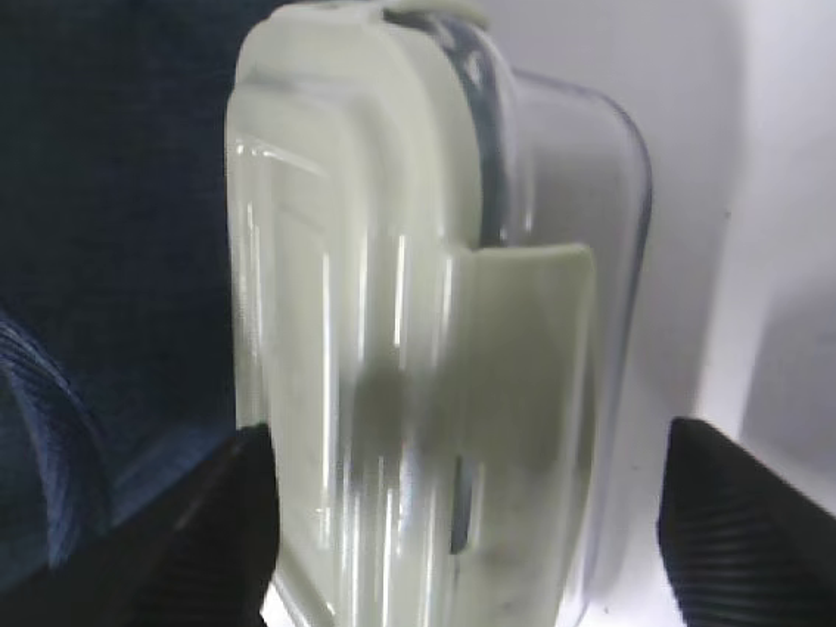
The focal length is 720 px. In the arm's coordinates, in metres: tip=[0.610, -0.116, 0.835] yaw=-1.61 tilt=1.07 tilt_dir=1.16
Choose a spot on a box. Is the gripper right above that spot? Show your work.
Box: at (398, 357)
Spot straight below the gripper: (468, 467)
Gap right in the image ≈ -0.002 m
Gap up in the image ≈ 0.019 m
Image right, in the arm's axes = (cos(yaw), sin(yaw)) = (cos(-1.61), sin(-1.61)) = (-0.039, -0.999)
Image up, in the arm's axes = (-sin(yaw), cos(yaw)) = (0.999, -0.039)
Move = gap right × image right + gap up × image up = -0.002 × (-0.039, -0.999) + 0.019 × (0.999, -0.039) = (0.019, 0.001) m
Target = tip + move = (0.610, -0.116) + (0.019, 0.001) = (0.629, -0.115) m
Distance to move = √(0.019² + 0.001²) = 0.019 m
Lined up (within 0.02 m)? 0.019 < 0.02, so yes
